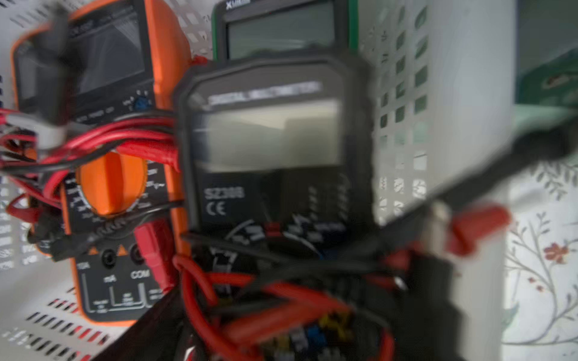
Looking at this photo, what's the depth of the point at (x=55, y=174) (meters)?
About 0.116 m
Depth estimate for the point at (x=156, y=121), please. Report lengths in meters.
About 0.111 m
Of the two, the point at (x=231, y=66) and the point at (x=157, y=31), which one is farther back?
The point at (x=157, y=31)
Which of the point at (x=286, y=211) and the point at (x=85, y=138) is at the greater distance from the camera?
The point at (x=85, y=138)
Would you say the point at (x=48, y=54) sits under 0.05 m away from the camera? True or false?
False
